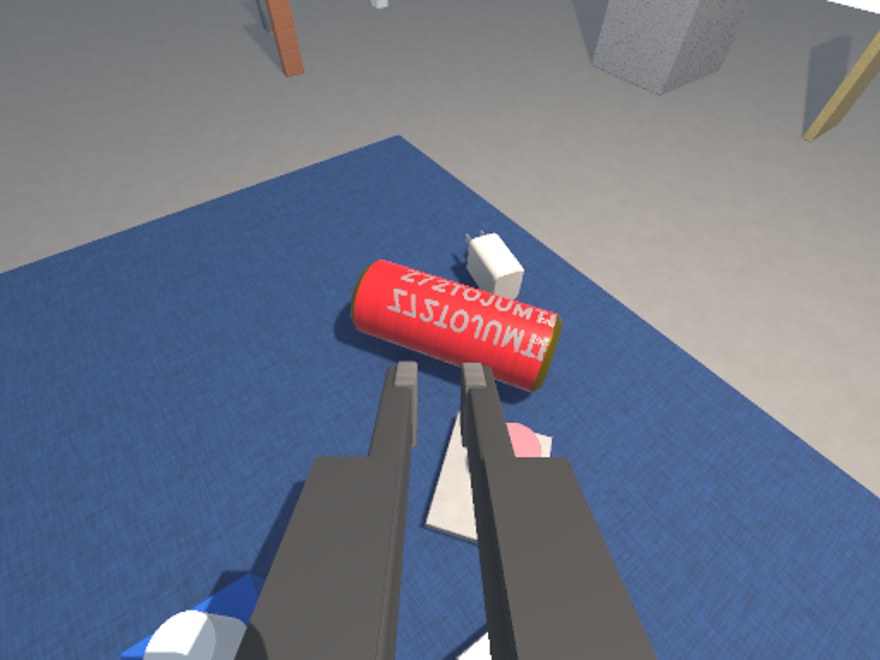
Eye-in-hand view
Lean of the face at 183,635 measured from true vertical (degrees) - 90°
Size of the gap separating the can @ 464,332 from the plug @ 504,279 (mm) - 19 mm
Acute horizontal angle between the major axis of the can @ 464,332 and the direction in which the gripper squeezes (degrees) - 23°
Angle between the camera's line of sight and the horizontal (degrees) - 52°
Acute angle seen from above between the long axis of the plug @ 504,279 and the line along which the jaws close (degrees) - 67°
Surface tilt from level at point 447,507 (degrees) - 0°
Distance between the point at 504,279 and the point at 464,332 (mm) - 72 mm
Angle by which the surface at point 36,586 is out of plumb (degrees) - 90°
